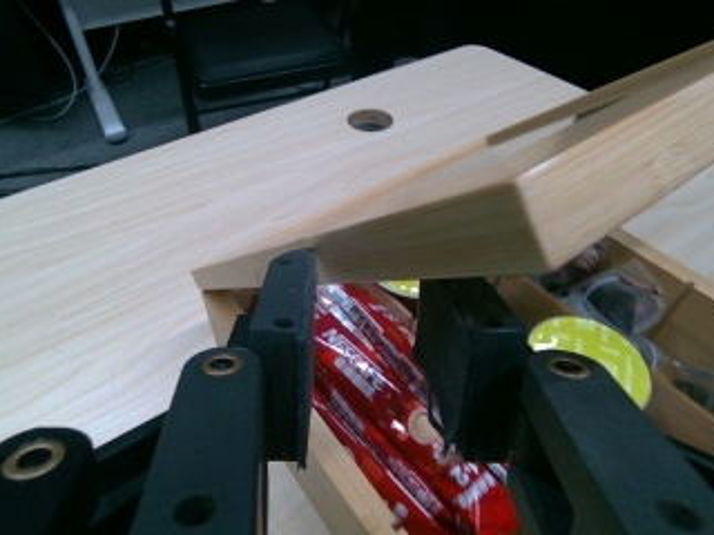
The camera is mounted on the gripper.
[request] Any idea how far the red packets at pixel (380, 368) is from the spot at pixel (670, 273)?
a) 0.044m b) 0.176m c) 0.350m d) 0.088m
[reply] b) 0.176m
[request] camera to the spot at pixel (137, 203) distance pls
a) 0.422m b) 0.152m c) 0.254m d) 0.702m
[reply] a) 0.422m
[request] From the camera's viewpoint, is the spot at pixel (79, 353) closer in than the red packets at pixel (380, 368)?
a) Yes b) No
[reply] b) No
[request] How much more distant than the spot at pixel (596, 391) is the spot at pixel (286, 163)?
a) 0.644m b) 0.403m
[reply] b) 0.403m
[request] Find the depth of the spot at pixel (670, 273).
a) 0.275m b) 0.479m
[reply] a) 0.275m
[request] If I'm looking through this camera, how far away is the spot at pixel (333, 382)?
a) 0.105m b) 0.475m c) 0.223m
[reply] c) 0.223m
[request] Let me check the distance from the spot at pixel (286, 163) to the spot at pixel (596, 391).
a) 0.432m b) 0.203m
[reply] a) 0.432m
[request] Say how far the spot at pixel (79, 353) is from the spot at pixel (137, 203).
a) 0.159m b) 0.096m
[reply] a) 0.159m
